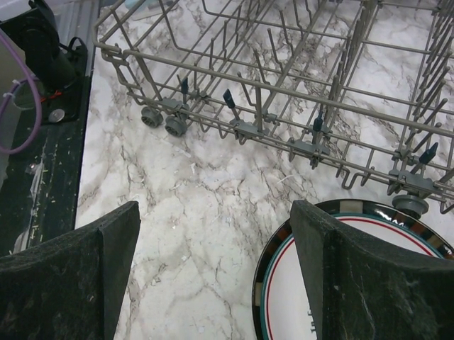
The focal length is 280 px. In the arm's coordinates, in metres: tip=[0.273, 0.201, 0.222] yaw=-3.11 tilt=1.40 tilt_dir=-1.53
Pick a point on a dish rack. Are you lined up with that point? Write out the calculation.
Dish rack: pixel (264, 76)
Going straight down, the gripper lands at: (239, 274)
Offset right in the picture ≈ 0.054 m
Offset up in the picture ≈ 0.310 m
Picture right, in the arm's axes = (cos(yaw), sin(yaw)) = (cos(-3.11), sin(-3.11)) = (-1.000, -0.032)
Picture up, in the arm's axes = (-sin(yaw), cos(yaw)) = (0.032, -1.000)
Move = offset right · picture right + offset up · picture up = 0.054 · (-1.000, -0.032) + 0.310 · (0.032, -1.000) = (-0.044, -0.312) m
Goal = tip + move = (0.273, 0.201) + (-0.044, -0.312) = (0.229, -0.111) m
Distance to move = √((-0.044)² + (-0.312)²) = 0.315 m
Lined up (within 0.02 m)? 0.315 ≥ 0.02, so no
